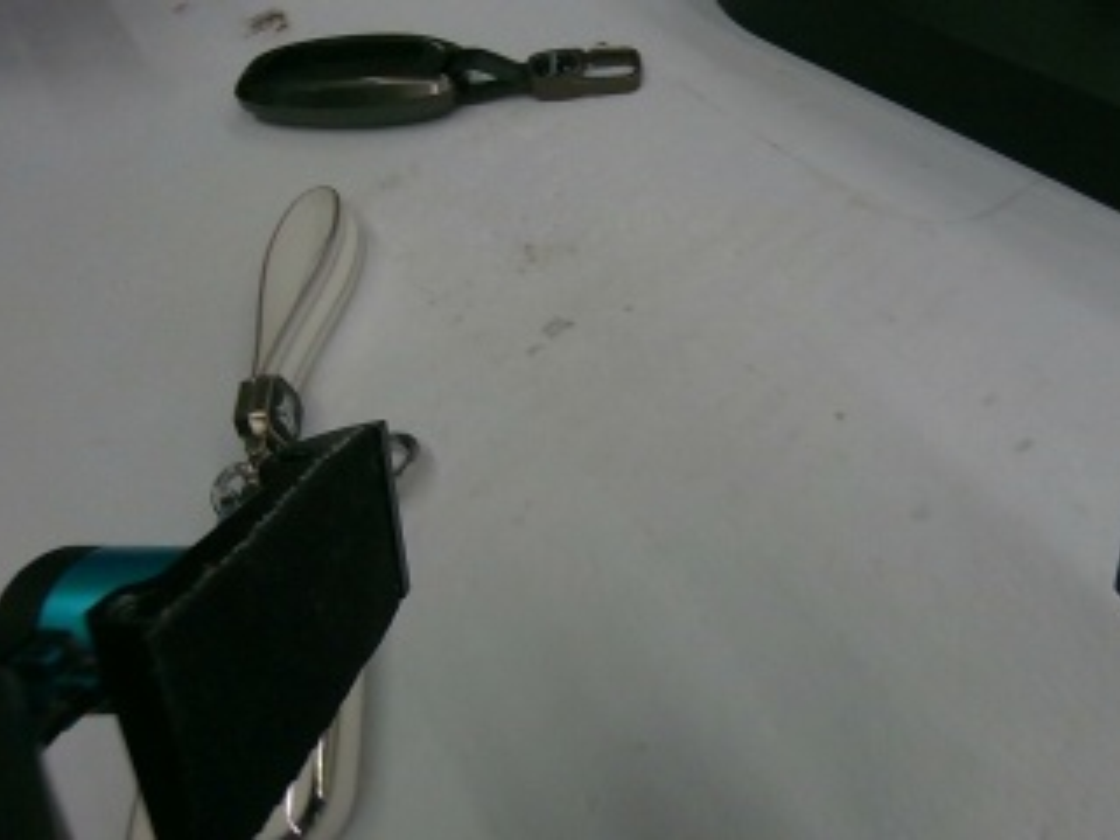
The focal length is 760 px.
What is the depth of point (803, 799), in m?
0.144
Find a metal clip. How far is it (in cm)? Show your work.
Pixel: (600, 71)
Opposite edges: (531, 77), (639, 69)
Size in pixels = √((639 - 531)² + (77 - 69)²) = 108 px
Real size ≈ 3.9 cm
Distance from the camera = focal length · real size / size in pixels = 760 · 3.9 / 108 = 27.4 cm
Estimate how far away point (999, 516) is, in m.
0.173
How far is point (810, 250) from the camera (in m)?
0.225
